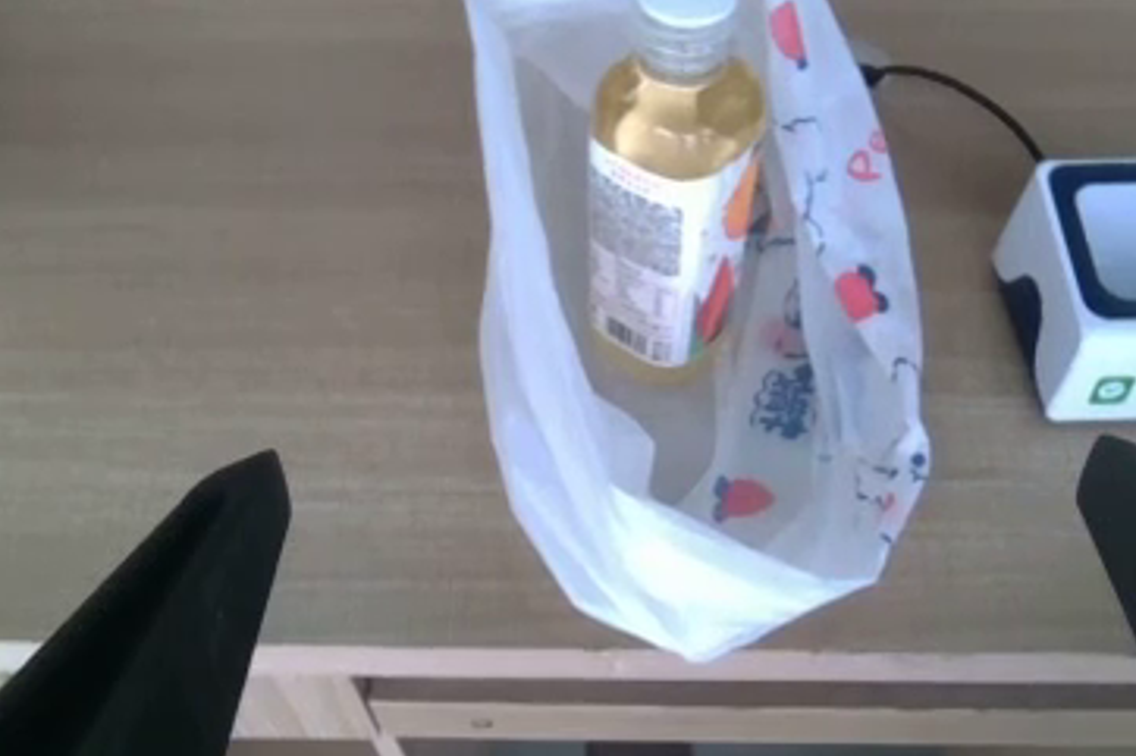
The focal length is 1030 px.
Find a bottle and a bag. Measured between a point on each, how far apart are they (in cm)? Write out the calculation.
Bottle: at (679, 114), depth ≈ 38.0 cm
Bag: at (635, 490), depth ≈ 37.0 cm
Difference in the image plane ≈ 14.1 cm
Depth difference = 38.0 − 37.0 = 1.0 cm
Distance = √(difference in the image plane² + depth difference²) = √(14.1² + 1.0²) = 14.1 cm
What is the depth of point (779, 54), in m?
0.467
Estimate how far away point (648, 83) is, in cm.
38.1
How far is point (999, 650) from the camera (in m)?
0.421
